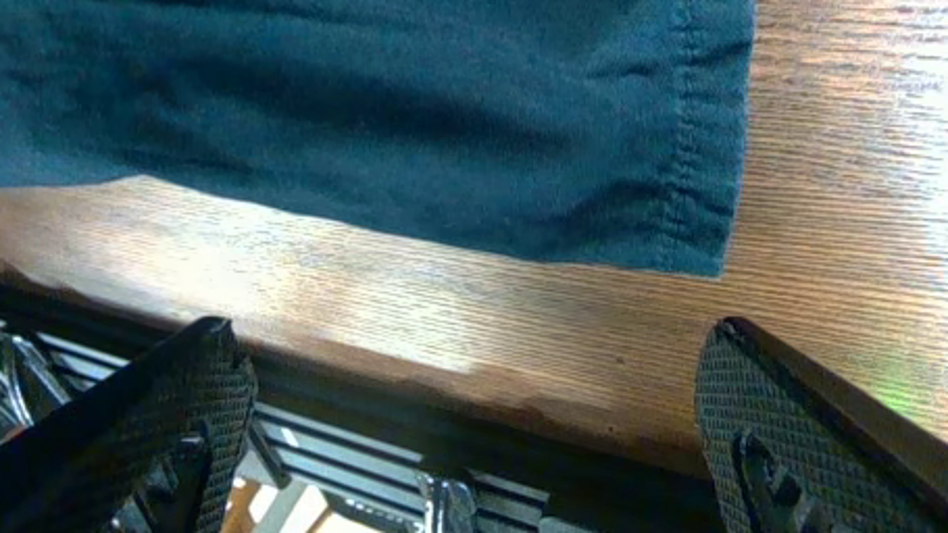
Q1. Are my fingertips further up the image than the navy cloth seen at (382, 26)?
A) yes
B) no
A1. B

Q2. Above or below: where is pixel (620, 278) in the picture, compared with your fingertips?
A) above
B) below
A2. A

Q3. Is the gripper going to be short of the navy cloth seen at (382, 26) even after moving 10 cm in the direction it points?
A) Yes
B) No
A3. B

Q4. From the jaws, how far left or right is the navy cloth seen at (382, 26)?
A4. left by 2.0 cm

